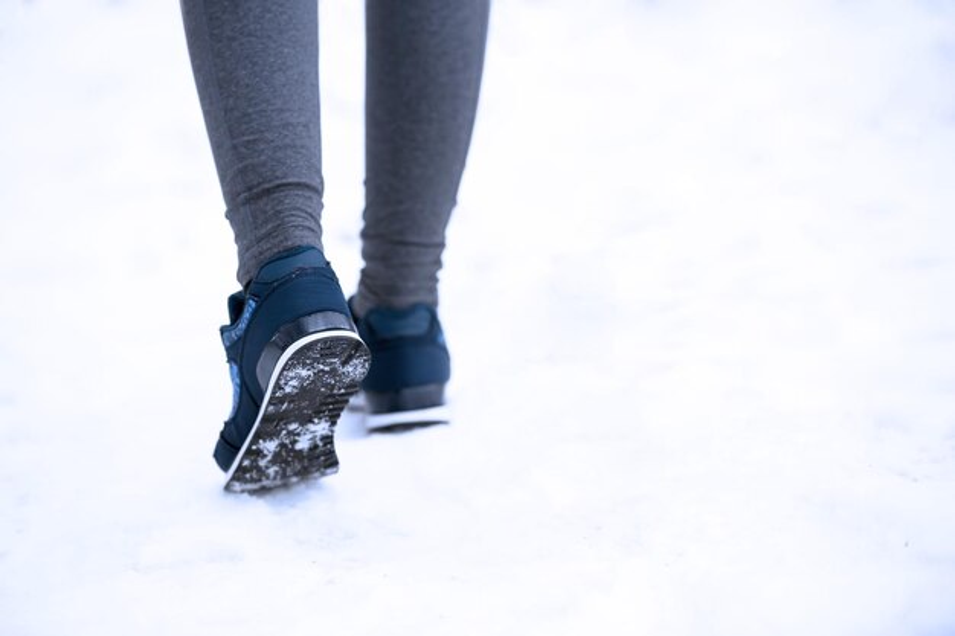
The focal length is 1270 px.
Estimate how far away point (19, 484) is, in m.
1.171
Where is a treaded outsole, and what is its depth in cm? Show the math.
Location: (301, 414)
Edges: (255, 490), (350, 331)
Size in the image = √((350 − 255)² + (490 − 331)²) = 185 px
Physical size ≈ 15.8 cm
Depth = focal length × physical size ÷ size in the image = 1270 × 15.8 ÷ 185 = 108.5 cm
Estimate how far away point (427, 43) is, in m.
1.259
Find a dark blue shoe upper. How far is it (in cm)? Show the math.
Location: (263, 324)
Edges: (215, 459), (313, 247)
Size in the image = √((313 − 215)² + (459 − 247)²) = 234 px
Physical size ≈ 19.5 cm
Depth = focal length × physical size ÷ size in the image = 1270 × 19.5 ÷ 234 = 105.8 cm
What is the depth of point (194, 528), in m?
1.080
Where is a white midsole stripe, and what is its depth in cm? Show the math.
Location: (275, 377)
Edges: (226, 481), (328, 330)
Size in the image = √((328 − 226)² + (481 − 330)²) = 182 px
Physical size ≈ 14.7 cm
Depth = focal length × physical size ÷ size in the image = 1270 × 14.7 ÷ 182 = 102.6 cm
